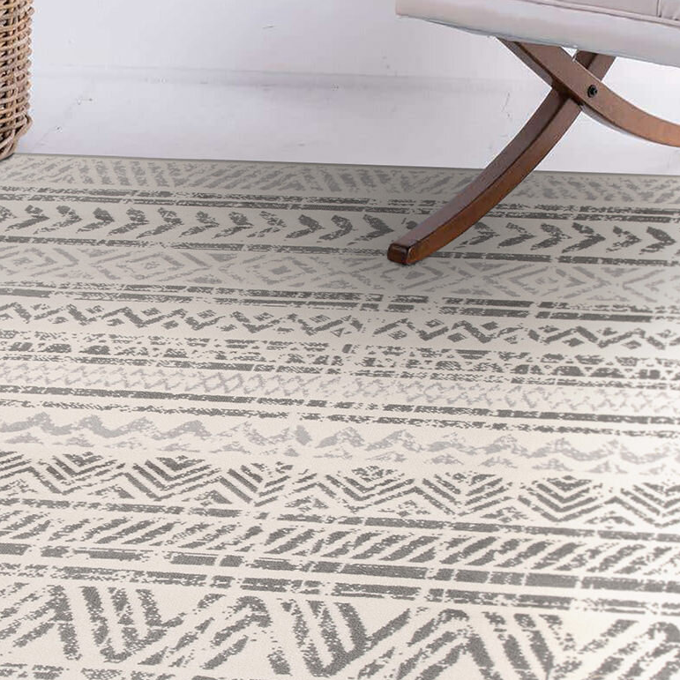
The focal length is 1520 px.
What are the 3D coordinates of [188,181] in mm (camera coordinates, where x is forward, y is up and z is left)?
(2492, 258, 247)

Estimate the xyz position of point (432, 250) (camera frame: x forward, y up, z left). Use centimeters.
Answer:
(220, 13, -13)

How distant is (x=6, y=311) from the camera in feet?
6.64

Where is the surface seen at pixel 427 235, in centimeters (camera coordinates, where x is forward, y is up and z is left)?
(218, 15, -12)

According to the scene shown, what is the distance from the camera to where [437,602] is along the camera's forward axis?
1.41 metres

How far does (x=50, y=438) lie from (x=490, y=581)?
1.80 ft

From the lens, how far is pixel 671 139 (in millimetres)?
2528

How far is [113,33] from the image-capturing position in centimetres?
317

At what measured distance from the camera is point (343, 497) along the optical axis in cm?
159

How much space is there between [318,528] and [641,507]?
34 cm

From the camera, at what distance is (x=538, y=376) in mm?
1859

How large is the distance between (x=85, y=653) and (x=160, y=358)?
2.04 ft

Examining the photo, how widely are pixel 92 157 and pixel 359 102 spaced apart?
1.96 ft

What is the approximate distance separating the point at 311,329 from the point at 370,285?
0.55ft

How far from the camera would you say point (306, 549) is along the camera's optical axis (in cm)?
149

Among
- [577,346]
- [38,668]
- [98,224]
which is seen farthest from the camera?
[98,224]

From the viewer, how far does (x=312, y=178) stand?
2.52m

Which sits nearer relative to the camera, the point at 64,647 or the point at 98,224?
the point at 64,647

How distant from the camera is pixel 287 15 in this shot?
3107 millimetres

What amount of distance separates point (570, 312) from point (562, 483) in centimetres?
45

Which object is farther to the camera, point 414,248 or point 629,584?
point 414,248

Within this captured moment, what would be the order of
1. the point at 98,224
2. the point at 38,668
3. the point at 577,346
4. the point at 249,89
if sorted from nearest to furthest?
1. the point at 38,668
2. the point at 577,346
3. the point at 98,224
4. the point at 249,89
